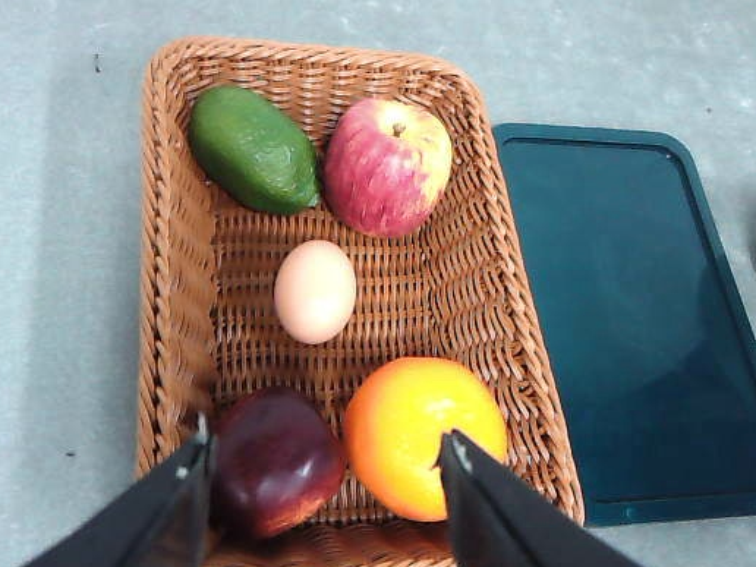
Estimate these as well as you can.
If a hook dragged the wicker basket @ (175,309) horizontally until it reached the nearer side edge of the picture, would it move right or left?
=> left
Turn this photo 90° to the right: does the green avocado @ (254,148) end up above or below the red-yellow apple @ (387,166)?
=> above
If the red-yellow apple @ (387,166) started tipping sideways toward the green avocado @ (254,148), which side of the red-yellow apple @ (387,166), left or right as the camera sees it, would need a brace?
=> left
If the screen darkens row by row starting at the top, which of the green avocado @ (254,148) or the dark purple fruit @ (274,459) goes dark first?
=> the green avocado
